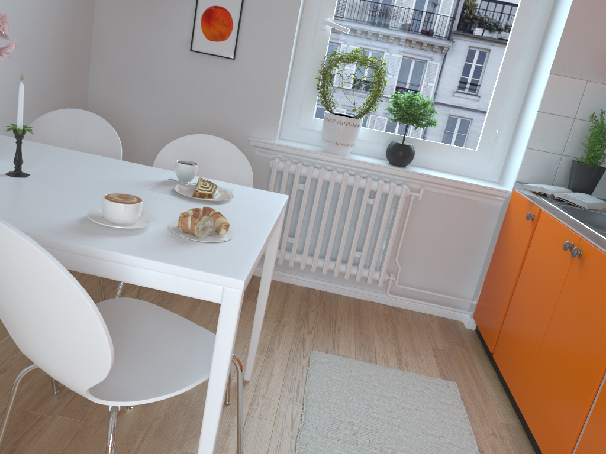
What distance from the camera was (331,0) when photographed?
2830 millimetres

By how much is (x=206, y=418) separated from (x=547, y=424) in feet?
4.38

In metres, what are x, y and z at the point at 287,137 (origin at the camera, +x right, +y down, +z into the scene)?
(0.00, -0.49, 3.08)

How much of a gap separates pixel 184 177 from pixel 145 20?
4.83 ft

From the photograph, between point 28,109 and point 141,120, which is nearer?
point 28,109

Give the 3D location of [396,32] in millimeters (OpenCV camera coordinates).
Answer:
(591, -1026, 2845)

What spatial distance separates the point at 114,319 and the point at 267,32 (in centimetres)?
186

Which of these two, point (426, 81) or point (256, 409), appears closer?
point (256, 409)

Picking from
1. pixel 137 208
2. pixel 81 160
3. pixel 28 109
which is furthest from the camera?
pixel 28 109

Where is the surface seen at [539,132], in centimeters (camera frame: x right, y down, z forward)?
(128, -45, 265)

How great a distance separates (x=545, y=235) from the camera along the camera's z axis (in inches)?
88.0

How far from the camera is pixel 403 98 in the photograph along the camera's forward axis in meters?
2.82

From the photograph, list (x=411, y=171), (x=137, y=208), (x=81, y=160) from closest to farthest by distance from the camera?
(x=137, y=208) < (x=81, y=160) < (x=411, y=171)

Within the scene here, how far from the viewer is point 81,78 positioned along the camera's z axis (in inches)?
112

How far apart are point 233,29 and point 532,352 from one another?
211 centimetres

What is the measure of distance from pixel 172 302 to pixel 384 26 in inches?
72.5

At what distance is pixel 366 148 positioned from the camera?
3041 mm

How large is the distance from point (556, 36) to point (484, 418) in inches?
72.8

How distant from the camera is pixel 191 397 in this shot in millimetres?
1925

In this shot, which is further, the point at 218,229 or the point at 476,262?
the point at 476,262

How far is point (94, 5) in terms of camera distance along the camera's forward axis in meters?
2.83

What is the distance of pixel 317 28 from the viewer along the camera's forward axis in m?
2.88

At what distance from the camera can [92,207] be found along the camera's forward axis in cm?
137
